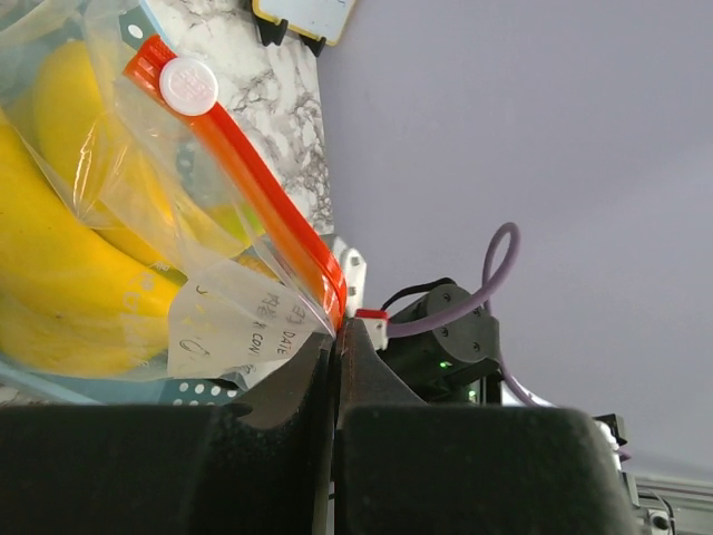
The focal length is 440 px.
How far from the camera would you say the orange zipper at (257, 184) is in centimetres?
approximately 14.3 centimetres
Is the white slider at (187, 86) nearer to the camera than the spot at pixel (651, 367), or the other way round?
the white slider at (187, 86)
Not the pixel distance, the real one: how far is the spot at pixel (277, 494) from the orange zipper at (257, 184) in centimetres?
approximately 10.7 centimetres
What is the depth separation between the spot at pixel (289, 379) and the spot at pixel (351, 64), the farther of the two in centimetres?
approximately 66.7 centimetres
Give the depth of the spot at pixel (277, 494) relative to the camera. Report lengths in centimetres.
approximately 5.5 centimetres
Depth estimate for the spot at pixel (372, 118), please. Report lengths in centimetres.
approximately 78.0 centimetres
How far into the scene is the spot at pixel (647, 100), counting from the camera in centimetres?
approximately 65.3 centimetres
